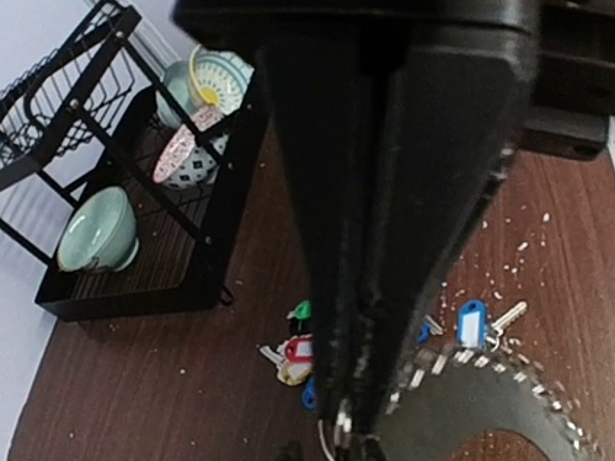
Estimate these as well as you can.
Pixel (41, 160) is how far from the camera?
=> 32.3 cm
Could you check which is nearer to the camera, pixel (433, 133) or pixel (29, 358)?
=> pixel (433, 133)
What is the distance between the camera and pixel (497, 247)?
=> 37.5 cm
Pixel (534, 128) and pixel (151, 236): which one is nearer to the camera?
=> pixel (534, 128)
How far off is pixel (103, 93) from whoever took this picture?
=> 76.2 cm
